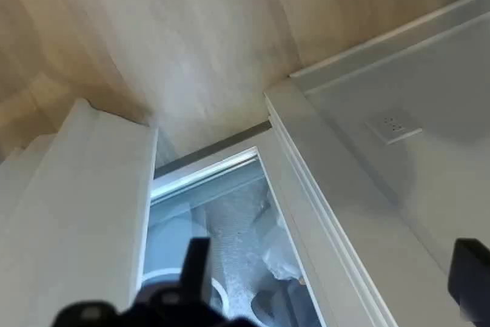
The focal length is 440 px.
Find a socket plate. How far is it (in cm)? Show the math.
Position in the image: (393, 127)
Endpoints: (374, 132), (411, 117)
Size in the image = √((411 − 374)² + (132 − 117)²) = 40 px
Actual size ≈ 7.5 cm
Distance = focal length × actual size / size in the image = 440 × 7.5 / 40 = 82.5 cm
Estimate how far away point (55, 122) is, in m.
1.21
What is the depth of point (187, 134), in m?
1.28
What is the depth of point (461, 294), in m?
0.15
